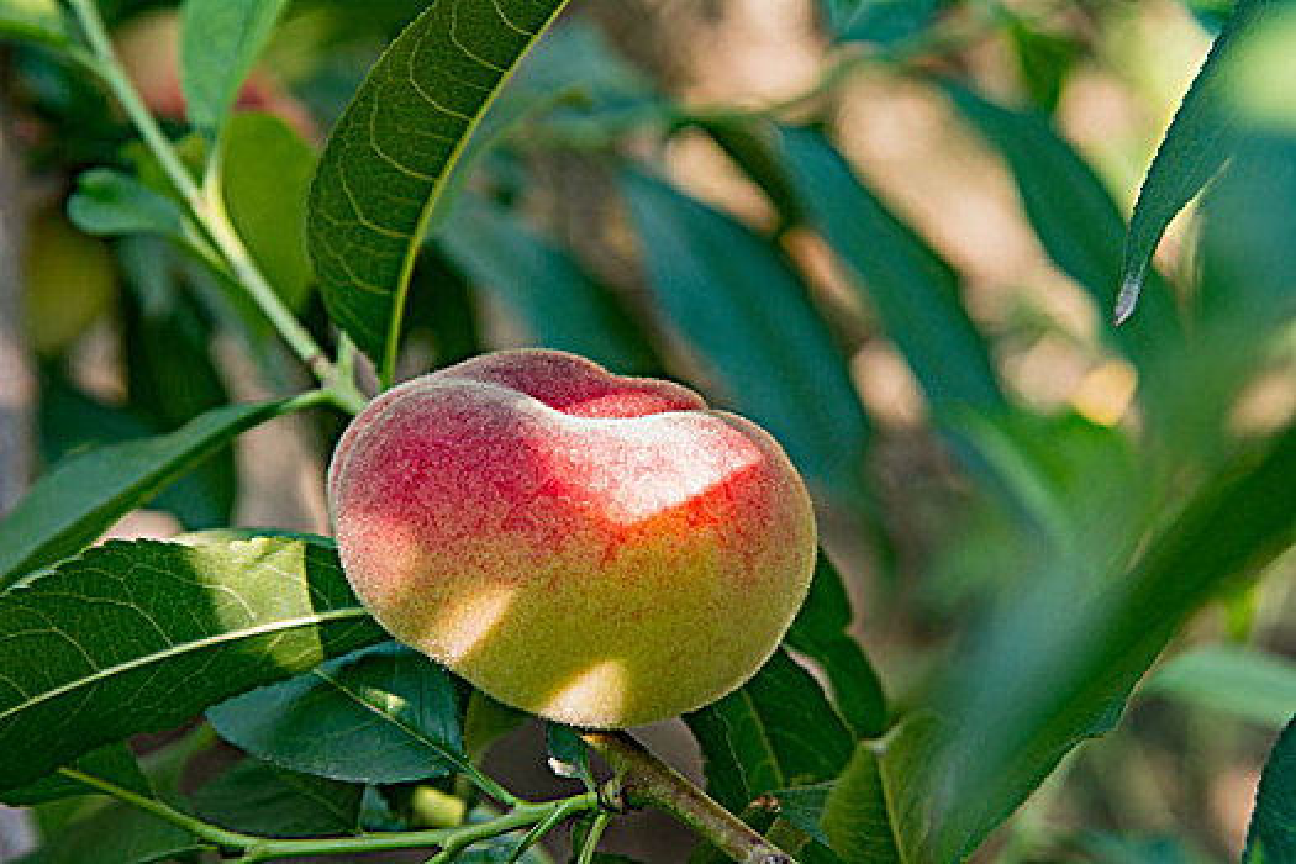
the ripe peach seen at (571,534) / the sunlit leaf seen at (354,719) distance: 6.1 centimetres
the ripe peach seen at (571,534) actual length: 6.1 centimetres
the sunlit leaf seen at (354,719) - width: 1.8 centimetres
